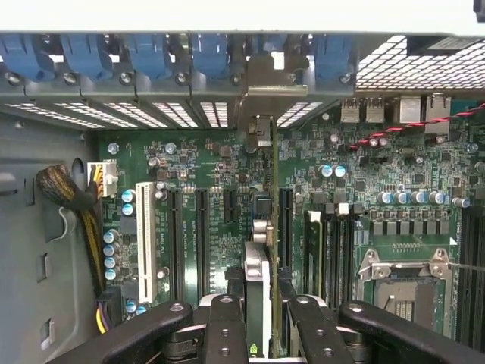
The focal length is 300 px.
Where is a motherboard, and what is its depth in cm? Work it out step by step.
Position in the image: (369, 212)
Endpoints: (102, 206), (461, 227)
Span in the image = √((461 − 102)² + (227 − 206)²) = 360 px
True span ≈ 27.6 cm
Depth = focal length × true span / span in the image = 300 × 27.6 / 360 = 23.0 cm
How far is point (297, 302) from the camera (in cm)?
10.7
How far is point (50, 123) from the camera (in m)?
0.167
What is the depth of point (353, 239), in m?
0.225
